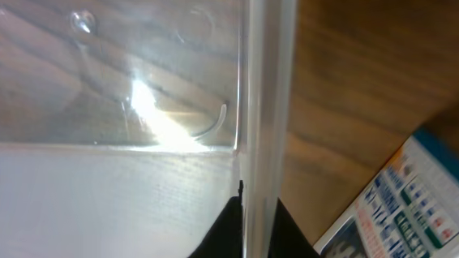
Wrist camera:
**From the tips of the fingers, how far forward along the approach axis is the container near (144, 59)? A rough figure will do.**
roughly 3 in

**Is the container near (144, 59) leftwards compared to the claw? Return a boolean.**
true

